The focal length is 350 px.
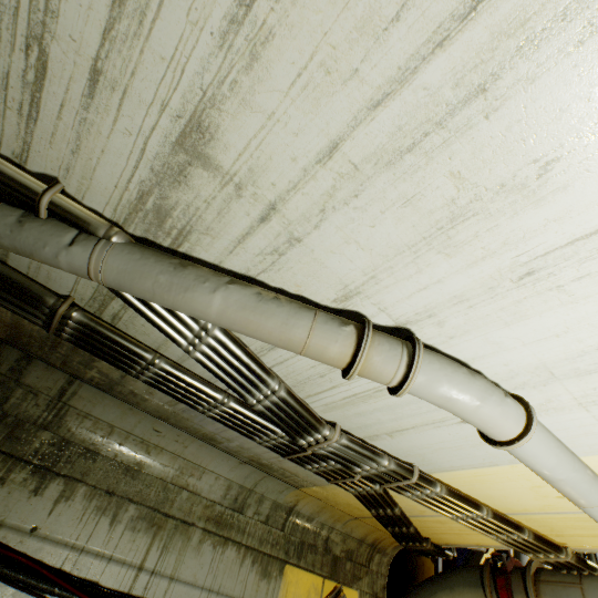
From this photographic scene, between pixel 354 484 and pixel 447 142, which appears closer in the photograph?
pixel 447 142

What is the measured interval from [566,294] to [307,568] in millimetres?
4599

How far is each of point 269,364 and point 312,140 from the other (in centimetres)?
153

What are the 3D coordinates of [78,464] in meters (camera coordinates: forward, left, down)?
(3.40, 2.10, 1.59)

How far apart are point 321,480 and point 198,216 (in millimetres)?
3338

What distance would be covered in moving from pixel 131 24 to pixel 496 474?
351 centimetres

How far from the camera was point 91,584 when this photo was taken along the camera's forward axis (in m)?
3.02

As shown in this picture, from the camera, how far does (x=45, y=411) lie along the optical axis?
340 centimetres

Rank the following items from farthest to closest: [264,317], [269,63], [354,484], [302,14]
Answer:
1. [354,484]
2. [264,317]
3. [269,63]
4. [302,14]

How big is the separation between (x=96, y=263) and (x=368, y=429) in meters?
2.17

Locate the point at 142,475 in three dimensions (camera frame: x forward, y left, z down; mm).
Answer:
(3689, 1628, 1848)

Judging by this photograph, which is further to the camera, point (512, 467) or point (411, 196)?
point (512, 467)

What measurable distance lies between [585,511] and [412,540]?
278 cm

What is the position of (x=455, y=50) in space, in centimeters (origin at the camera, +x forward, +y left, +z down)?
(99, -43, -68)

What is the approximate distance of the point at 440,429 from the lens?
8.09 ft

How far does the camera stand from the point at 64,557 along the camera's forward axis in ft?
10.0

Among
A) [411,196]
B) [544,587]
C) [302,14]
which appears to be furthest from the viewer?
[544,587]

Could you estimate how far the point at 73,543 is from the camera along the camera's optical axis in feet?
10.3

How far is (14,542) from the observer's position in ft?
9.58

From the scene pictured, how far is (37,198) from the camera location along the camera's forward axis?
158 centimetres

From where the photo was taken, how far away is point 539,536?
3314mm

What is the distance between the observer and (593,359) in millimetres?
1659
